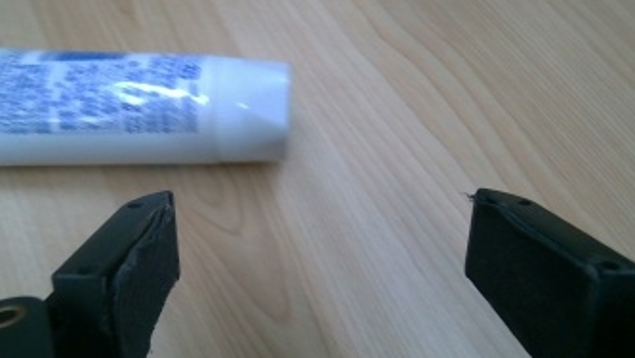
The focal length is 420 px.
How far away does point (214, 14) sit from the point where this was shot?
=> Close to 20.0 centimeters.
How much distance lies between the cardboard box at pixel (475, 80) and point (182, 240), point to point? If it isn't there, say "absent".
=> absent
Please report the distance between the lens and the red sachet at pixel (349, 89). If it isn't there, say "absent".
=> absent
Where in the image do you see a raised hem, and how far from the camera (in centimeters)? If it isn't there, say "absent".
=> absent
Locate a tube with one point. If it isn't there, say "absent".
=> (88, 101)
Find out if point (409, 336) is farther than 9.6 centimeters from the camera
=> yes
